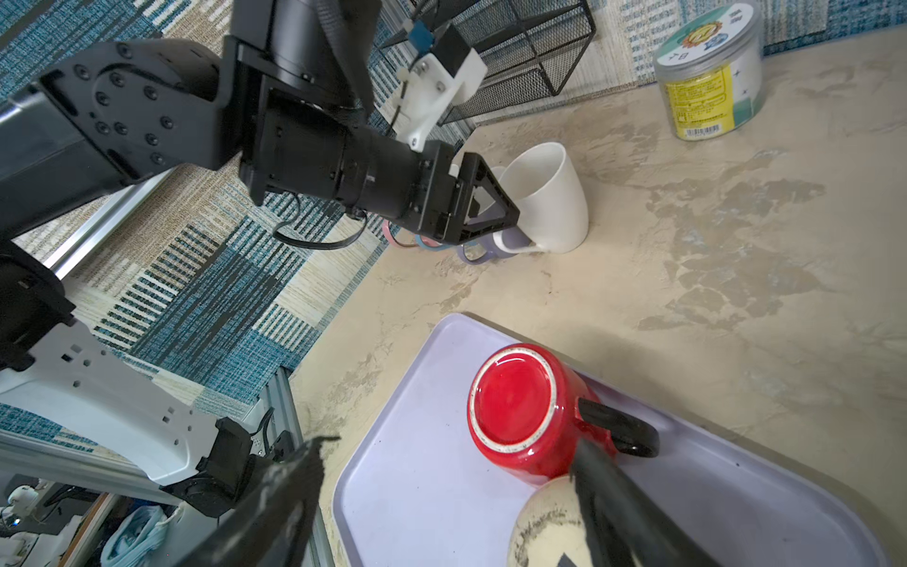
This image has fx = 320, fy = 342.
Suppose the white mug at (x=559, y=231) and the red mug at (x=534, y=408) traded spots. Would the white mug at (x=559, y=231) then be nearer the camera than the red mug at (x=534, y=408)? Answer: yes
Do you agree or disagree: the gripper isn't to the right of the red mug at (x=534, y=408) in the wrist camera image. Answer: agree
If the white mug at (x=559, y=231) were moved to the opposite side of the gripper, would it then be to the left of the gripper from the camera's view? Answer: yes
